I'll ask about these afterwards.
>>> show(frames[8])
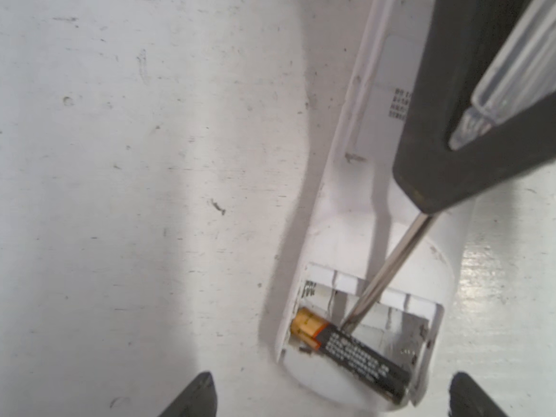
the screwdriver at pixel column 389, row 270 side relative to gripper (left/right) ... right
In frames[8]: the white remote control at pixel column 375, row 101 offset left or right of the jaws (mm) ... right by 19
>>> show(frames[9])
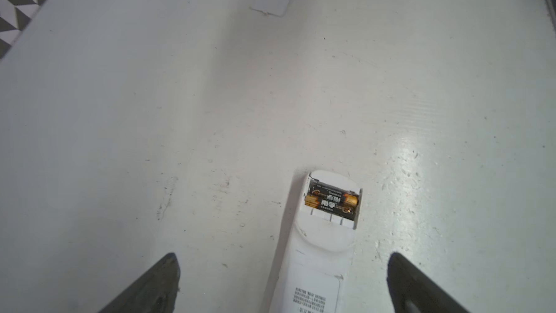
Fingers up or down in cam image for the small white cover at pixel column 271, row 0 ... up
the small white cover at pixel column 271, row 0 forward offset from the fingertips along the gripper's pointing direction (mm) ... 285
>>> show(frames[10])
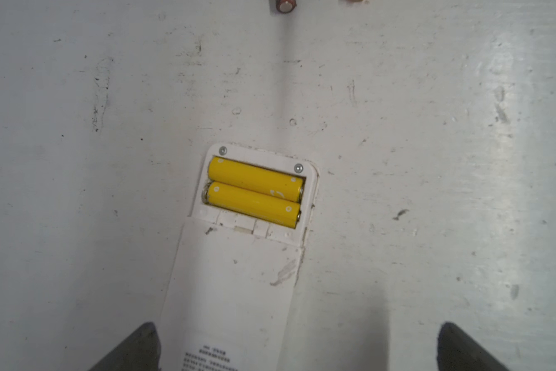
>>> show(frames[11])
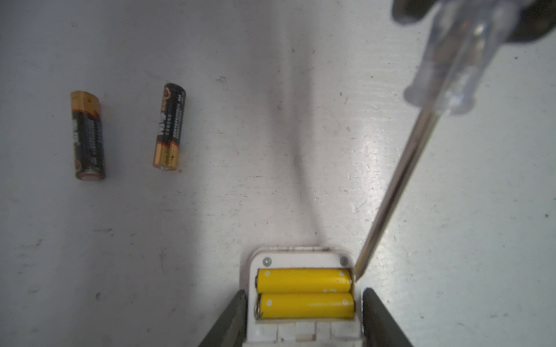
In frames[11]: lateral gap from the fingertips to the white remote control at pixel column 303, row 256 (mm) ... right by 3
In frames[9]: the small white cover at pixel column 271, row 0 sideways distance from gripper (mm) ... left by 5
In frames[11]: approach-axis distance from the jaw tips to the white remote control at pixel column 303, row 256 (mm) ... 7
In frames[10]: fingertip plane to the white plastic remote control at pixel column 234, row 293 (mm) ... 35
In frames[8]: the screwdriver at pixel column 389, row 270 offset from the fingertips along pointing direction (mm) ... 20
